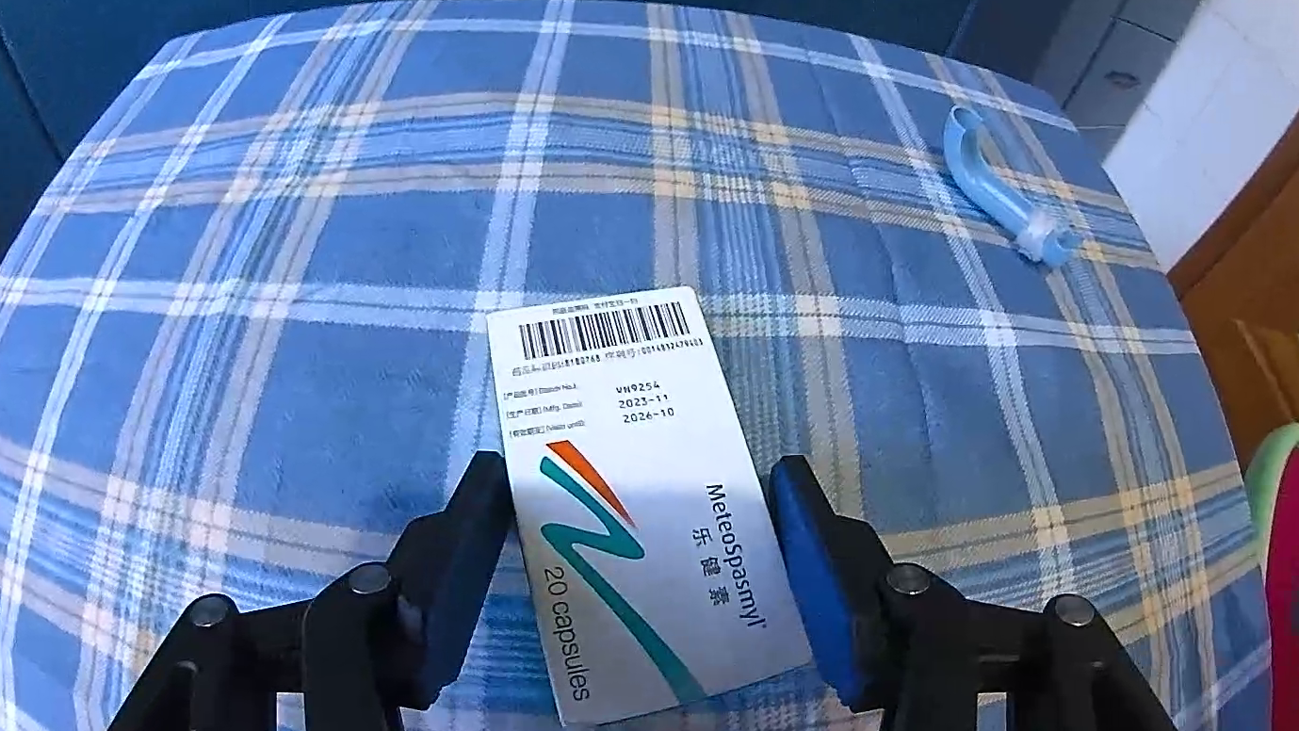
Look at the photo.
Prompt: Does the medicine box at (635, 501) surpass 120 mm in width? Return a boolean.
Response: False

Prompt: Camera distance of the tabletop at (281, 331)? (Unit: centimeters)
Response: About 13.9 cm.

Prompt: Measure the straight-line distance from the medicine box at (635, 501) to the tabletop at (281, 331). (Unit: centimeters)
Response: About 10.9 cm.

